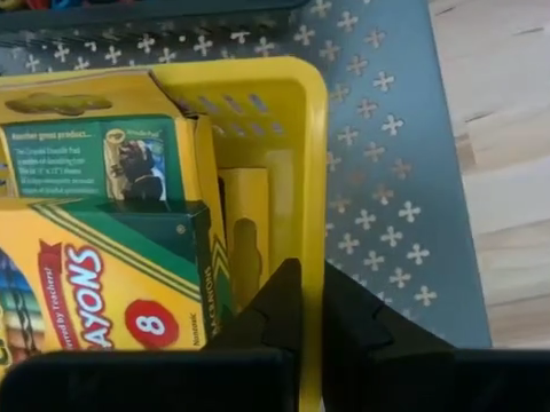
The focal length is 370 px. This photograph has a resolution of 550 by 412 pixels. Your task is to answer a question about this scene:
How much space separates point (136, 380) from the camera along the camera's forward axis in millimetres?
35

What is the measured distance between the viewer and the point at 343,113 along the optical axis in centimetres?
13.9

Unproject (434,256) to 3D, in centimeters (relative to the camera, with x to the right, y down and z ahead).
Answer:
(5.9, 1.9, 13.7)

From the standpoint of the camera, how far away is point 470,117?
272 millimetres

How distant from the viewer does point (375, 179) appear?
13.9cm

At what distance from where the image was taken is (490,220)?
275 millimetres

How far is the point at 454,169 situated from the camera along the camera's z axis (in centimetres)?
13.3

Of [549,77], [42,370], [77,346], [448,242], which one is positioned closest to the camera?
[42,370]

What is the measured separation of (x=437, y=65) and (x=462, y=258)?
2.74 inches

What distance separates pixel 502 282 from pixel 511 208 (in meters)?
0.055

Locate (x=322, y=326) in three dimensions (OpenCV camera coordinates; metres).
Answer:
(0.011, 0.027, 0.082)

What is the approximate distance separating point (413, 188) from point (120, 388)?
0.404ft

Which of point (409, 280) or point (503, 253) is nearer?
point (409, 280)

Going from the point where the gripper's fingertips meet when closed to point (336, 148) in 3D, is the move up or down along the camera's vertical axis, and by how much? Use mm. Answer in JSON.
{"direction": "up", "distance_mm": 42}

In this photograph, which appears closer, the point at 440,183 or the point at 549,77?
the point at 440,183

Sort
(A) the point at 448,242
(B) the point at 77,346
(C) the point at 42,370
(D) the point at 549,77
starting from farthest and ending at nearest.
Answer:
(D) the point at 549,77
(A) the point at 448,242
(B) the point at 77,346
(C) the point at 42,370

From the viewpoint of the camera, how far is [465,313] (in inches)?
5.38

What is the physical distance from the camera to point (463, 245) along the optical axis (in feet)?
0.443

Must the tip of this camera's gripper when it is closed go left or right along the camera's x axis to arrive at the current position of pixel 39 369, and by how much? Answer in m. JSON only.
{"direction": "left", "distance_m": 0.032}

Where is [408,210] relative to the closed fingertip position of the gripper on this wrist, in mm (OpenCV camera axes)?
(40, -19, 28)

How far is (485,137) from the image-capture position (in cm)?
27.1

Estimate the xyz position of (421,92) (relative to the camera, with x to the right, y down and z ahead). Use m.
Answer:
(0.052, -0.041, 0.132)

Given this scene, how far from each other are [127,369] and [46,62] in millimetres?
170

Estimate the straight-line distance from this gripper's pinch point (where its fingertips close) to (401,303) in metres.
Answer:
0.052

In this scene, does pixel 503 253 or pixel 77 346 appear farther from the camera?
pixel 503 253

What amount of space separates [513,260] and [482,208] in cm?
4.5

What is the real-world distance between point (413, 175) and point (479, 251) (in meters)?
0.181
